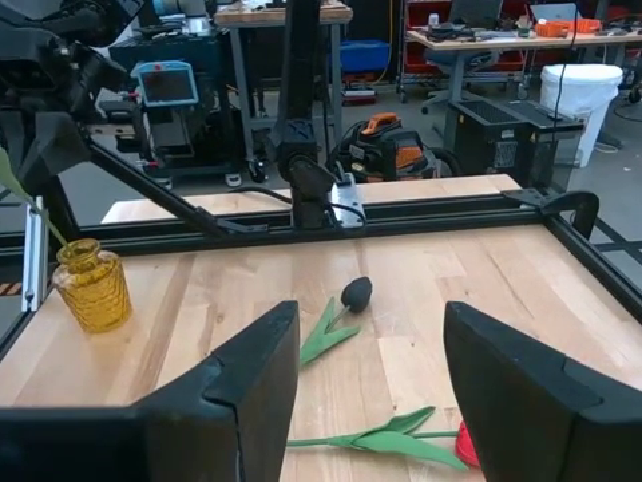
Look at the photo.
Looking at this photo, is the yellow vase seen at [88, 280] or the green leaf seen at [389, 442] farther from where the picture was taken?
I'd go with the yellow vase.
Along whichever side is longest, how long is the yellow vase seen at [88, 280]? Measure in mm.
My estimate is 110 mm.
